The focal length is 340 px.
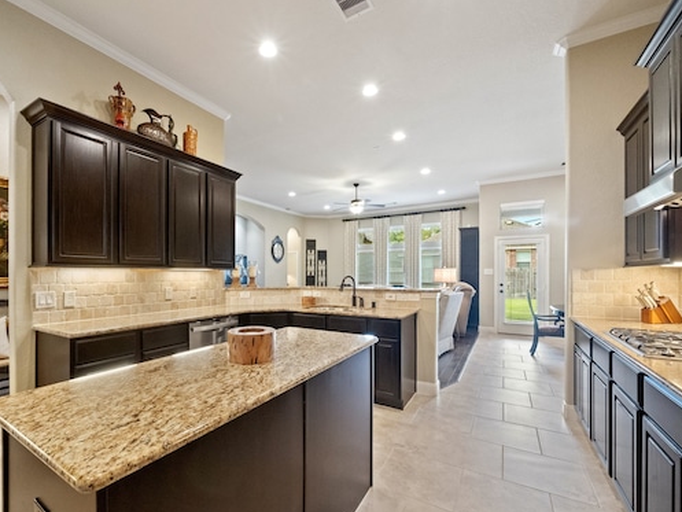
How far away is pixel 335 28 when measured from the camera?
8.74ft

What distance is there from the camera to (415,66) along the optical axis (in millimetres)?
3237

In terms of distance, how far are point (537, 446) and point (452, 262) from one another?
6.48 metres

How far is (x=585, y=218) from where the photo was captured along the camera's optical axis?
3.02 metres

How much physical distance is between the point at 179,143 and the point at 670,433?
13.0 feet

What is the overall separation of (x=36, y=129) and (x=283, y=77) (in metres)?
2.09

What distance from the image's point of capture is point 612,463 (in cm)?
207

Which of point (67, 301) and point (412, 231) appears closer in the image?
point (67, 301)

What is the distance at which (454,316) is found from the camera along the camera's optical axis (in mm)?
5642

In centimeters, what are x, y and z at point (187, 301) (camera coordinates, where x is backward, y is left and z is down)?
(-345, 164, 48)

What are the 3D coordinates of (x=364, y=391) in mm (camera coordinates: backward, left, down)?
(-1950, -119, 776)

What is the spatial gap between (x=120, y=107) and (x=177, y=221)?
1.02m

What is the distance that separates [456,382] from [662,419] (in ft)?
9.19

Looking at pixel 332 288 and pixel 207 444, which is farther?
pixel 332 288

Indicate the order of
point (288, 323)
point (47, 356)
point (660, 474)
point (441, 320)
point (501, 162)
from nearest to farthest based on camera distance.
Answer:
point (660, 474)
point (47, 356)
point (288, 323)
point (441, 320)
point (501, 162)

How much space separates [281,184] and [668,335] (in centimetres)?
630

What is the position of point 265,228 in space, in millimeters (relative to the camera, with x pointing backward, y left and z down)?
(-9237, 2129, -740)

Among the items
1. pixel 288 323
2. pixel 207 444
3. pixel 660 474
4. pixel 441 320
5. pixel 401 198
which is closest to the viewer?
pixel 207 444

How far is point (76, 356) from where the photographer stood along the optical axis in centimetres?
207

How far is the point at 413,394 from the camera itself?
3.66 m

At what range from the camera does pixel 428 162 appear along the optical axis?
603cm

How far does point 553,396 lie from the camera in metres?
3.72

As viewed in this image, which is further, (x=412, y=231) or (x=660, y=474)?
(x=412, y=231)
